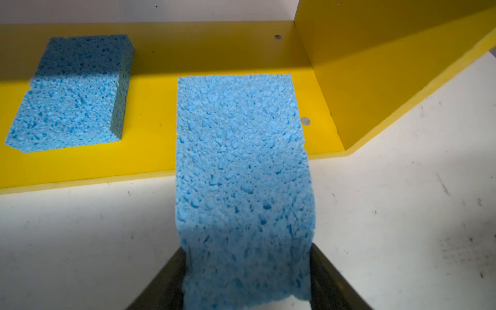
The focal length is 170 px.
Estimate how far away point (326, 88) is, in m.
0.190
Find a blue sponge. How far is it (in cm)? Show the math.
Pixel: (245, 206)
Endpoints: (175, 193), (312, 190)
Apparent span = √((312 - 175)² + (193 - 190)²) = 137 px
True span ≈ 7.2 cm
Depth = focal length × true span / apparent span = 170 × 7.2 / 137 = 8.9 cm
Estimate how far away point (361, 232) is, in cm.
15.0
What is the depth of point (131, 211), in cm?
14.4
